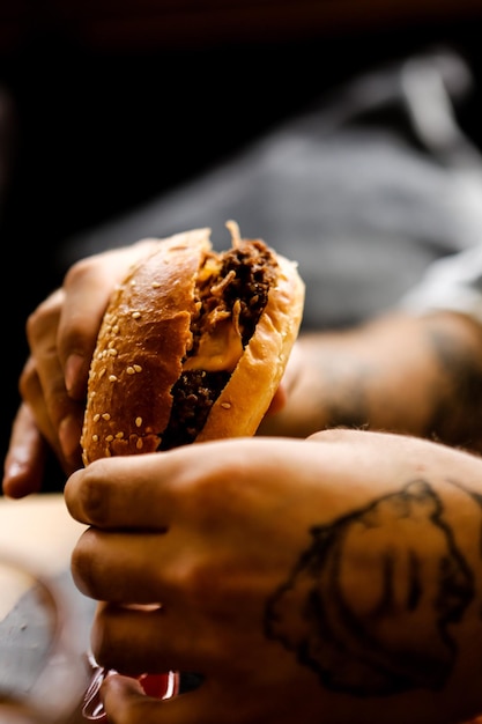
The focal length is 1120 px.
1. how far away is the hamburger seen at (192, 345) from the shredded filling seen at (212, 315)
1.3 centimeters
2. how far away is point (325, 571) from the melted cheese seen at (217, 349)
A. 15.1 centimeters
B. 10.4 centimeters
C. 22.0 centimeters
B. 10.4 centimeters
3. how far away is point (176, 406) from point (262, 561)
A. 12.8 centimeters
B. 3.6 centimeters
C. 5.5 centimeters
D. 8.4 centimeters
D. 8.4 centimeters
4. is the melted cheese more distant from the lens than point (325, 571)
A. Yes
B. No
A. Yes
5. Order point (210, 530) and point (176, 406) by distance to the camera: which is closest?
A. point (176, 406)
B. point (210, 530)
B. point (210, 530)
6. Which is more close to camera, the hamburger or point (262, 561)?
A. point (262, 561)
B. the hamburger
A. point (262, 561)
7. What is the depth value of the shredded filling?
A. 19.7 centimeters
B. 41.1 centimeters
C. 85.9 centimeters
B. 41.1 centimeters
